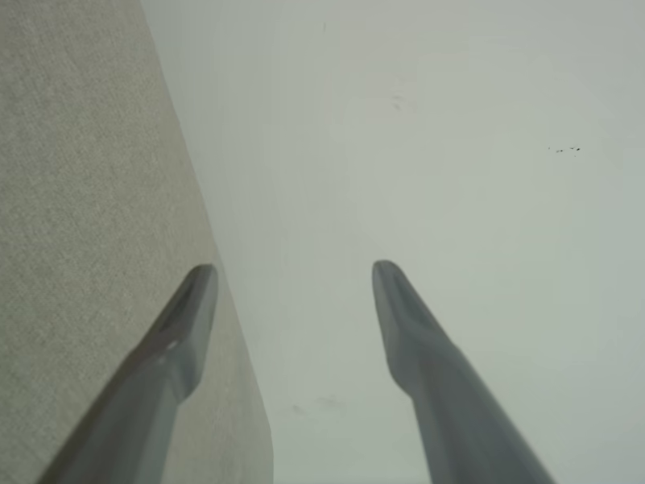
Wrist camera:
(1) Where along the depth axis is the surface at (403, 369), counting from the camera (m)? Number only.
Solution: 0.083
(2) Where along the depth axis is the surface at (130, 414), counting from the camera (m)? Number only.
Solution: 0.065
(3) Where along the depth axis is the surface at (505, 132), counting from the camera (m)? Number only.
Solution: 0.579
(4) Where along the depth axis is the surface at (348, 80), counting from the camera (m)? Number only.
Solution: 0.533
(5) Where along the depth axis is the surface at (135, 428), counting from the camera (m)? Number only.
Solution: 0.064
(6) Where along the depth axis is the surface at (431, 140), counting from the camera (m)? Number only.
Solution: 0.583
